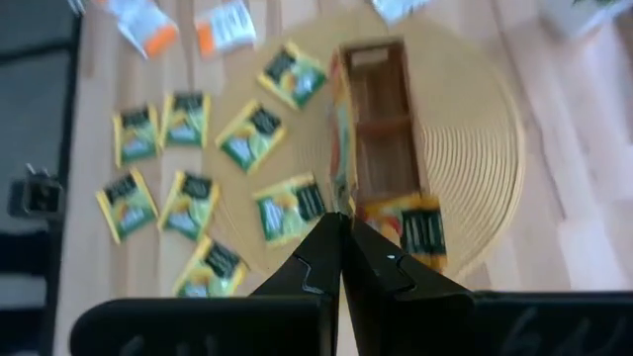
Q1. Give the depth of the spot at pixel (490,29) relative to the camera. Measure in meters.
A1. 0.384 m or so.

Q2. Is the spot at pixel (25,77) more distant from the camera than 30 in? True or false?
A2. false

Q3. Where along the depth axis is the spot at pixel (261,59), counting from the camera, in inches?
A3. Somewhere near 16.8 in.

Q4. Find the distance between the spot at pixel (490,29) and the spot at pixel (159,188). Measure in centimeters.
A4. Looks like 45.4 cm.

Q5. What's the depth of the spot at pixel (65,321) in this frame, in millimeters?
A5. Roughly 392 mm.

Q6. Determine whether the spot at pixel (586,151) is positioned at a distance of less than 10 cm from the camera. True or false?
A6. false

